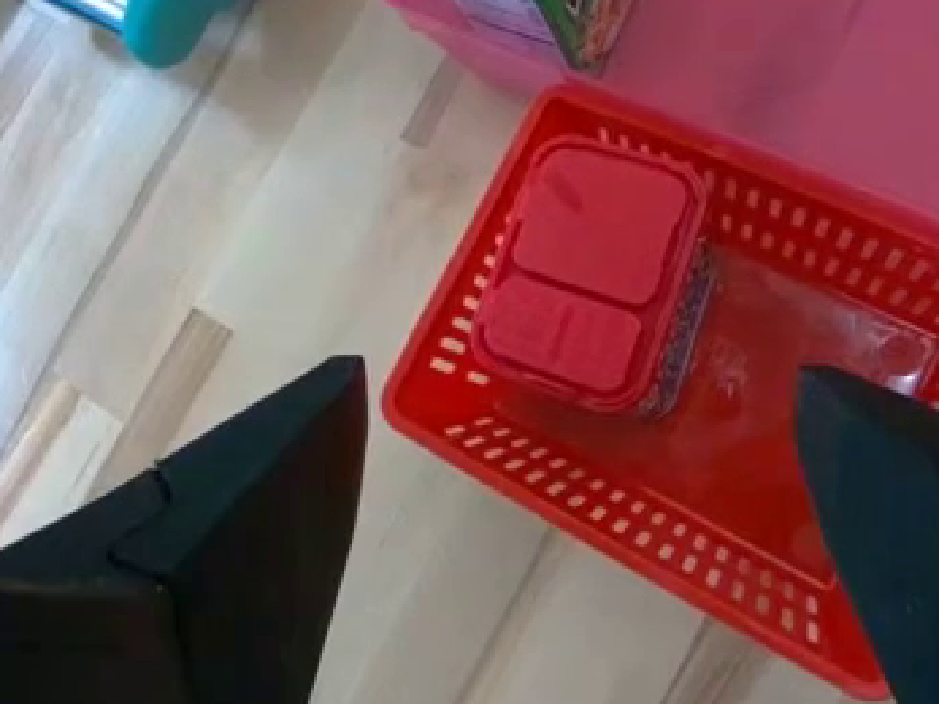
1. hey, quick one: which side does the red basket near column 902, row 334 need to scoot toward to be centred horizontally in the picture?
left
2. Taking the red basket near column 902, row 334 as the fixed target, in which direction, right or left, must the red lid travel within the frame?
right
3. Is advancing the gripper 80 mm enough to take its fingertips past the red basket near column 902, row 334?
no
